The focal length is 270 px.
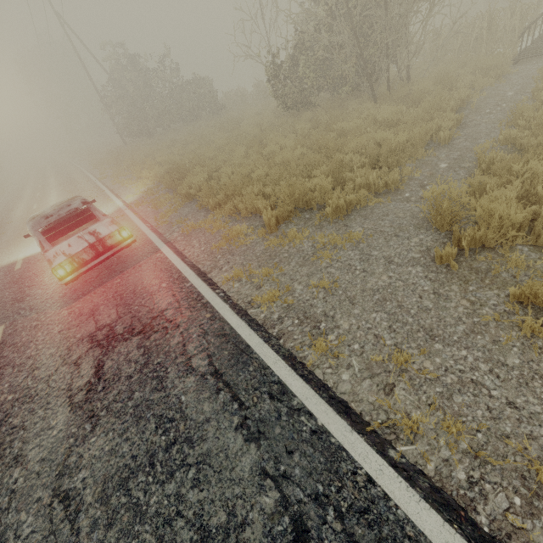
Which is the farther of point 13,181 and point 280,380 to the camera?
point 13,181

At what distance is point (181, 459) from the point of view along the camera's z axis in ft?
8.64

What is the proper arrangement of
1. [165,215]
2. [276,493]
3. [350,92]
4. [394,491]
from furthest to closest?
[350,92]
[165,215]
[276,493]
[394,491]

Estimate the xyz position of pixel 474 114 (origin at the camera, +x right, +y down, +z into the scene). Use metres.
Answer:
(5.95, -4.58, 7.95)

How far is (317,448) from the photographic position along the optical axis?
2410mm

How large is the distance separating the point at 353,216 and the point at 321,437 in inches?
162

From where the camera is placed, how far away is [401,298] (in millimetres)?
3578

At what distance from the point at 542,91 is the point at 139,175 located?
52.1ft

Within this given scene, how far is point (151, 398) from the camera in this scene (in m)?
3.28

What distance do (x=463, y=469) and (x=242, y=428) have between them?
189 cm

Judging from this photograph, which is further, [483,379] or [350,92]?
[350,92]

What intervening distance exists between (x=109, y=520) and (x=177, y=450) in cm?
71

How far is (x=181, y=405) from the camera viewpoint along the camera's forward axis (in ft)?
10.2

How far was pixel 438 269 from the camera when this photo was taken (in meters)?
3.76

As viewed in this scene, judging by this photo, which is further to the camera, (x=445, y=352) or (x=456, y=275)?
(x=456, y=275)

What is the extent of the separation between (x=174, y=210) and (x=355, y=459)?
27.9 feet

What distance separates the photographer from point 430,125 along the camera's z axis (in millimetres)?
7438

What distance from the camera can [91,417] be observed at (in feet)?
10.8

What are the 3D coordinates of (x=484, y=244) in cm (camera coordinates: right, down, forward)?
(303, -38, 388)

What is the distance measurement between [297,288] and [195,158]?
30.2 ft

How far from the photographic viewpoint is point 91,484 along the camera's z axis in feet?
8.79

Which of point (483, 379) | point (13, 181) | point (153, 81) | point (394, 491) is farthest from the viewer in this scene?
point (13, 181)

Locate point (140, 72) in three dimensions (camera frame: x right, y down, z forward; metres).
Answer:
(-10.85, -16.47, 22.47)
